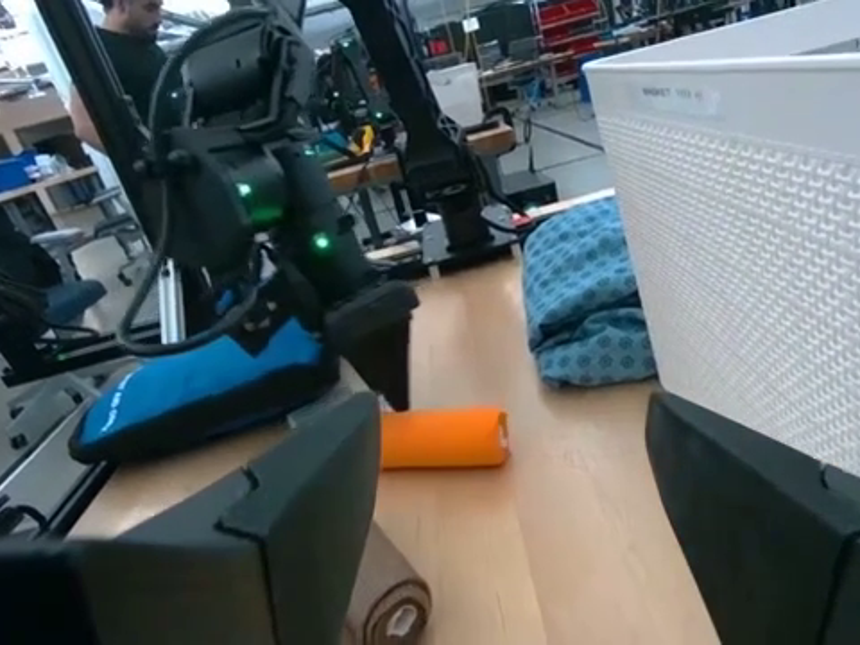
Operator: To get the blue pouch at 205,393 to the horizontal middle of the wrist-camera image, which way does it need to be moved sideways?
Robot: Right
Operator: Looking at this image, is the blue pouch placed to the right or the left of the orange roll at 430,438?
Robot: Left
Operator: To bring the brown textured roll at 387,617 to the blue pouch, is the motion to the right or to the left in the image?
Robot: Left
